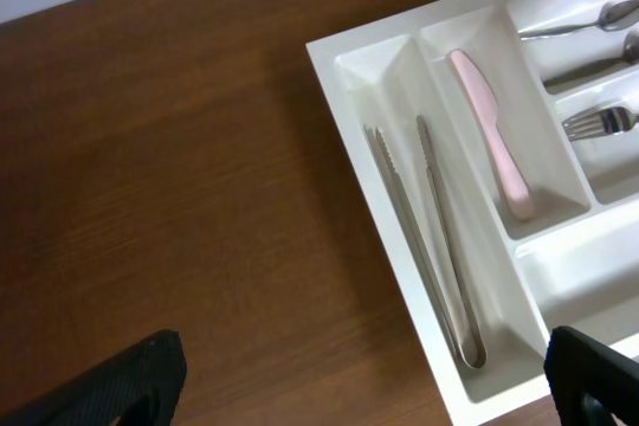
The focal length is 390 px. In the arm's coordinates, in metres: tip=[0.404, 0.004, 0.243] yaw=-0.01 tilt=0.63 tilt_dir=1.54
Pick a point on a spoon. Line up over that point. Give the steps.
Spoon: pixel (610, 23)
Spot straight below the gripper: (362, 299)
Error right in the image: about 0.249 m
Error up in the image: about 0.275 m
Image right, in the arm's axes = (cos(yaw), sin(yaw)) = (cos(-0.01), sin(-0.01)) = (1.000, -0.010)
Image up, in the arm's axes = (-sin(yaw), cos(yaw)) = (0.010, 1.000)
Move = error right * image right + error up * image up = 0.249 * (1.000, -0.010) + 0.275 * (0.010, 1.000) = (0.252, 0.273) m
New position = tip + move = (0.404, 0.004) + (0.252, 0.273) = (0.656, 0.277) m
Length of the move = sqrt(0.252^2 + 0.273^2) = 0.372 m
Lined up before the move (within 0.02 m)? 0.372 >= 0.02, so no
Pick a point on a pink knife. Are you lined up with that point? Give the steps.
Pink knife: pixel (473, 81)
Spot straight below the gripper: (362, 299)
Error right in the image: about 0.106 m
Error up in the image: about 0.207 m
Image right, in the arm's axes = (cos(yaw), sin(yaw)) = (cos(-0.01), sin(-0.01)) = (1.000, -0.010)
Image up, in the arm's axes = (-sin(yaw), cos(yaw)) = (0.010, 1.000)
Move = error right * image right + error up * image up = 0.106 * (1.000, -0.010) + 0.207 * (0.010, 1.000) = (0.108, 0.206) m
New position = tip + move = (0.404, 0.004) + (0.108, 0.206) = (0.512, 0.210) m
Length of the move = sqrt(0.108^2 + 0.206^2) = 0.233 m
Lined up (within 0.02 m)? 0.233 >= 0.02, so no
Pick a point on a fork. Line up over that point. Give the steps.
Fork: pixel (612, 120)
Spot straight below the gripper: (362, 299)
Error right in the image: about 0.236 m
Error up in the image: about 0.167 m
Image right, in the arm's axes = (cos(yaw), sin(yaw)) = (cos(-0.01), sin(-0.01)) = (1.000, -0.010)
Image up, in the arm's axes = (-sin(yaw), cos(yaw)) = (0.010, 1.000)
Move = error right * image right + error up * image up = 0.236 * (1.000, -0.010) + 0.167 * (0.010, 1.000) = (0.238, 0.165) m
New position = tip + move = (0.404, 0.004) + (0.238, 0.165) = (0.642, 0.169) m
Length of the move = sqrt(0.238^2 + 0.165^2) = 0.290 m
Lined up before the move (within 0.02 m)? 0.290 >= 0.02, so no
